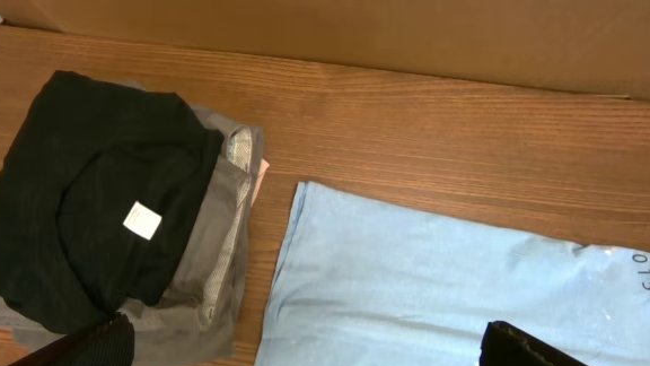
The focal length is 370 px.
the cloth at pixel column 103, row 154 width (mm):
199
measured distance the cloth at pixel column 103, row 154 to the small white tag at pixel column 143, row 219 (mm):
72
